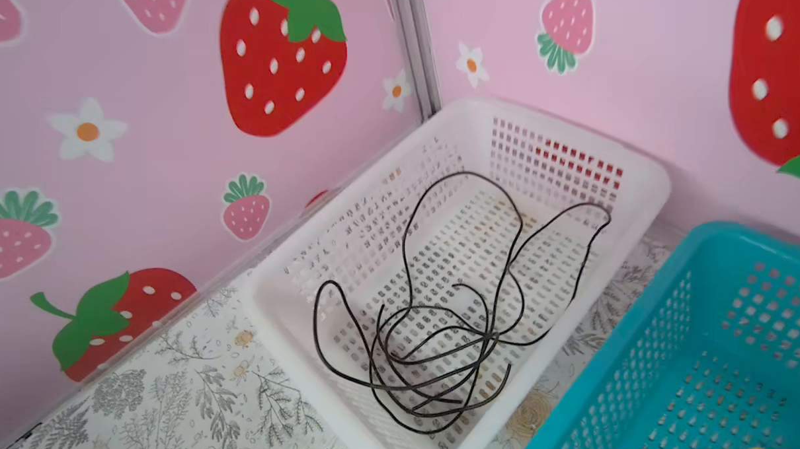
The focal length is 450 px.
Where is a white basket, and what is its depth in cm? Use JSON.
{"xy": [559, 166], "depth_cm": 49.0}
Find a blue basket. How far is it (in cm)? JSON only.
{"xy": [767, 348], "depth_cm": 37.8}
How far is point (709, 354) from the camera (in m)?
0.400
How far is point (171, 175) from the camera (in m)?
0.525
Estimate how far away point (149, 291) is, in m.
0.570
